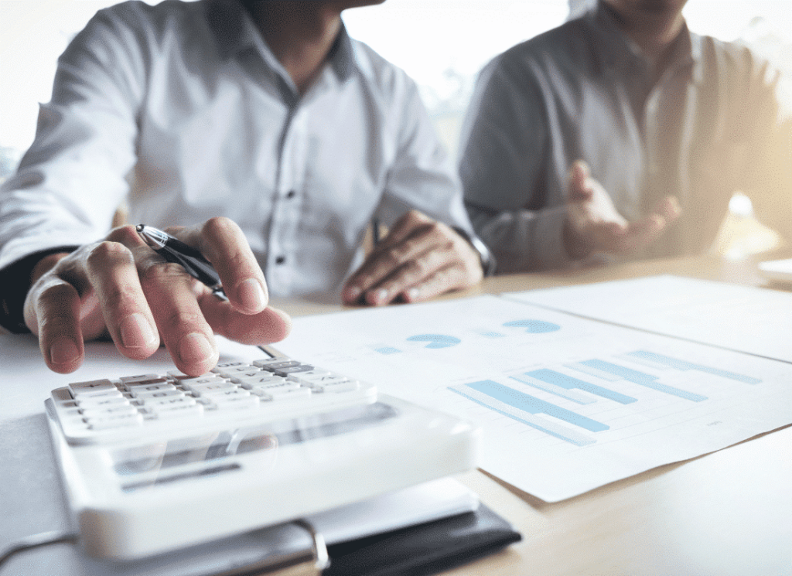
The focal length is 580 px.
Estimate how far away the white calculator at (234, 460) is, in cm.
20.9
